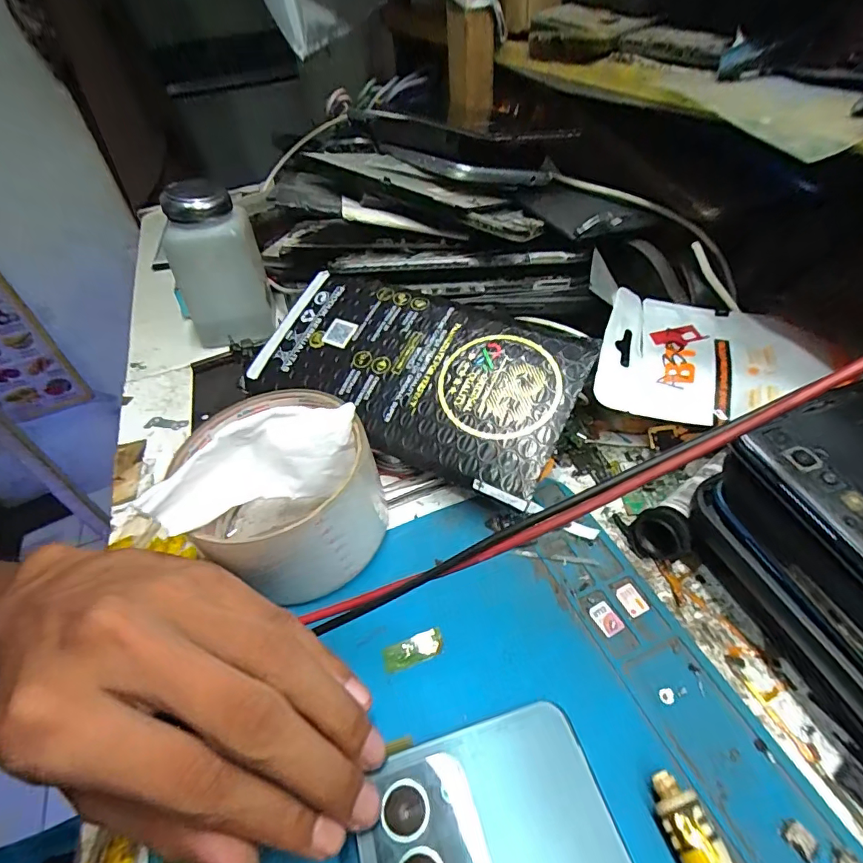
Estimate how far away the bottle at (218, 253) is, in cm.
33.2
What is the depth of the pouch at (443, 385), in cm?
24.2
